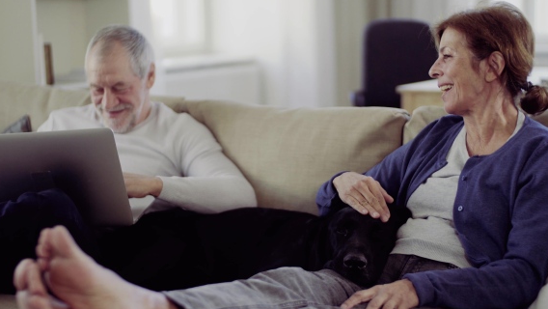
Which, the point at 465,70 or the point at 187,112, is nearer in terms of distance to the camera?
the point at 465,70

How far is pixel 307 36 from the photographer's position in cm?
449

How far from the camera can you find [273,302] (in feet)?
4.70

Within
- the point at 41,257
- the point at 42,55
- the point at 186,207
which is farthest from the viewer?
the point at 42,55

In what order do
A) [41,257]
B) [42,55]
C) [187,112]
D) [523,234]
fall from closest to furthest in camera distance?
[41,257], [523,234], [187,112], [42,55]

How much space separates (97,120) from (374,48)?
5.67 feet

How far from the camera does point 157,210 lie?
2156 millimetres

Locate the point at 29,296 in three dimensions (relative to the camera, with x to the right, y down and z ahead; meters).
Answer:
(-0.36, 0.21, 1.16)

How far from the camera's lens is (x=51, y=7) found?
12.0 feet

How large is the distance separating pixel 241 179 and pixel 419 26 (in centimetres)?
193

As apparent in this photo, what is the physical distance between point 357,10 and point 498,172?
10.6ft

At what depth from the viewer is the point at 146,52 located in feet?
7.71

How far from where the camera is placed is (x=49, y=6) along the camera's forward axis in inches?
144

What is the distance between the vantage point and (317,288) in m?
1.52

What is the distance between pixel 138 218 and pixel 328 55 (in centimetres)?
271

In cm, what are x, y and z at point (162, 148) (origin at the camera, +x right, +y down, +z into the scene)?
(-32, -2, 228)

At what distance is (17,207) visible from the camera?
165cm

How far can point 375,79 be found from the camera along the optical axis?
375cm

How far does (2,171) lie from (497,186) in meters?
1.04

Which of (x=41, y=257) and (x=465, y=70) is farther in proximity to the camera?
(x=465, y=70)

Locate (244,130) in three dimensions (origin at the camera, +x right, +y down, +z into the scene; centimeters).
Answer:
(-9, -7, 231)

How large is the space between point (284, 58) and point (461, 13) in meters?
2.83
